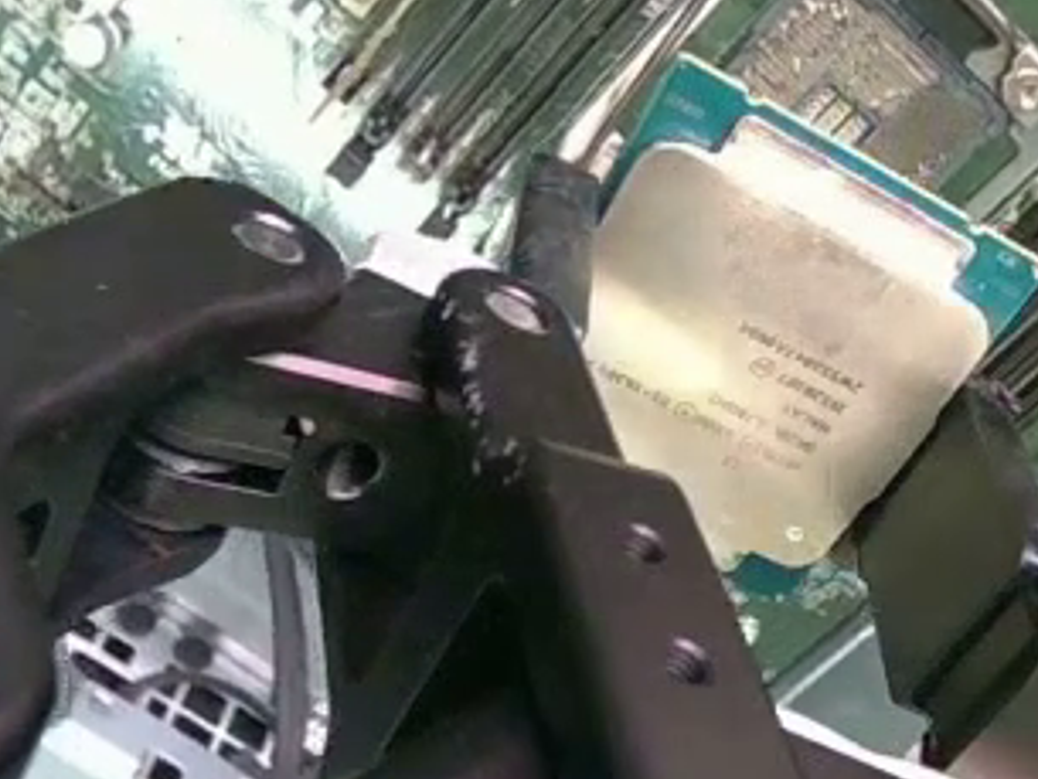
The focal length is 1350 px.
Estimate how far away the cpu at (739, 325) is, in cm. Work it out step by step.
Actual span ~ 4.1 cm
Endpoints: (597, 242), (927, 434)
Span in the image = sqrt((927 - 597)**2 + (434 - 242)**2) = 382 px
Distance from the camera = focal length * actual span / span in the image = 1350 * 4.1 / 382 = 14.5 cm
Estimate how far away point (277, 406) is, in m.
0.10
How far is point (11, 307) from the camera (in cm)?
8.3
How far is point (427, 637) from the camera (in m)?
0.09
